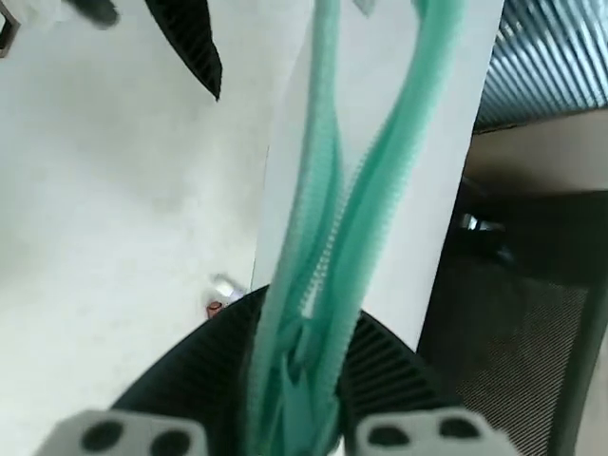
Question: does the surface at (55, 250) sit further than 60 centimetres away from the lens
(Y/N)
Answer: N.

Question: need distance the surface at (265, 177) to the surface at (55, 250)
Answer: Approx. 16.6 centimetres.

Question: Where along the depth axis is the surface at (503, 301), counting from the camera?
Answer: Approx. 66.4 centimetres.

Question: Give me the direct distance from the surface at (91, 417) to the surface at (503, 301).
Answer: Approx. 68.0 centimetres.

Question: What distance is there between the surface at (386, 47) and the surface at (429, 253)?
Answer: Approx. 25.5 centimetres.

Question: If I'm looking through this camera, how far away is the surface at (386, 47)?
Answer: Approx. 44.9 centimetres.

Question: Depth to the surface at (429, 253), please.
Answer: Approx. 55.3 centimetres.

